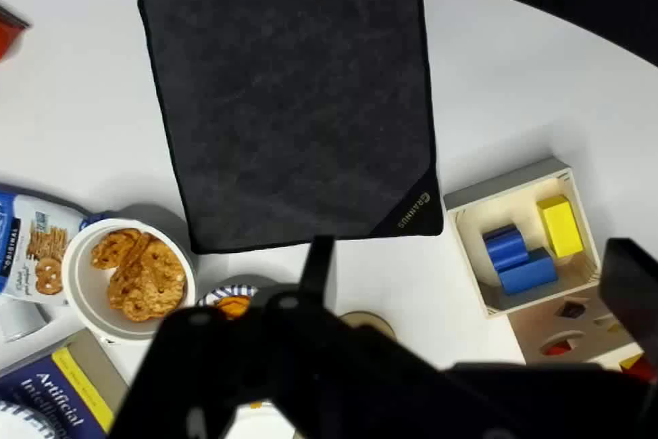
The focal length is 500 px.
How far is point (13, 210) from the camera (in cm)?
59.0
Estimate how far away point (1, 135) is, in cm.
59.9
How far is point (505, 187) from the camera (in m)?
0.52
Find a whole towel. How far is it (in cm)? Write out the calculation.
Pixel: (289, 101)
Endpoints: (162, 118), (430, 93)
Size in the image = sqrt((430 - 162)^2 + (118 - 93)^2) = 269 px
Real size: about 31.0 cm
Distance from the camera = focal length * real size / size in the image = 500 * 31.0 / 269 = 57.6 cm
